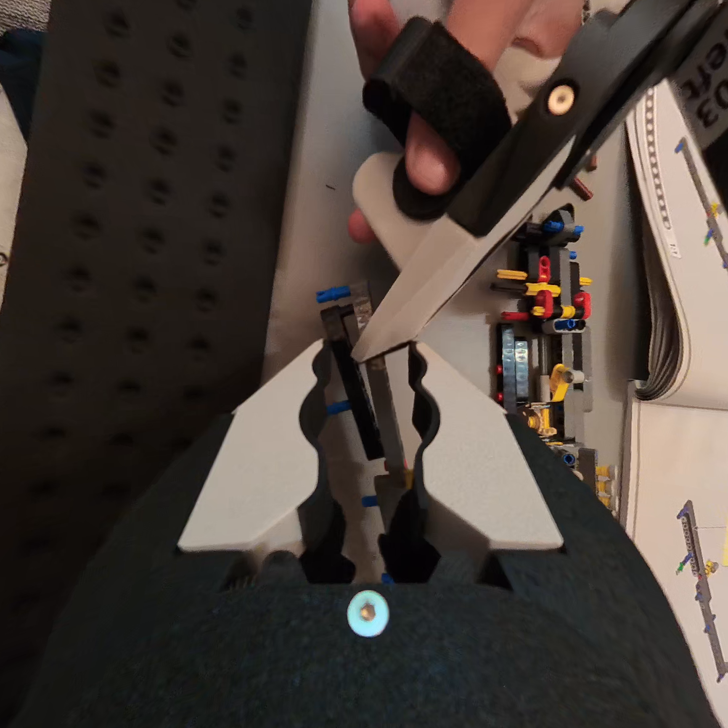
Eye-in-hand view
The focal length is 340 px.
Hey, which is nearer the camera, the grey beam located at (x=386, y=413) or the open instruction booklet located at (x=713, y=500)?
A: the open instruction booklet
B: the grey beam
B: the grey beam
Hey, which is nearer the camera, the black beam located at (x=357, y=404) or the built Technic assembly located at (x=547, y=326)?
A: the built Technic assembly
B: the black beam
B: the black beam
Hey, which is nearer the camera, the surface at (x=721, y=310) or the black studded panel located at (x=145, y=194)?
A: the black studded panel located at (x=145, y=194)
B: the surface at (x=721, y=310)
A: the black studded panel located at (x=145, y=194)
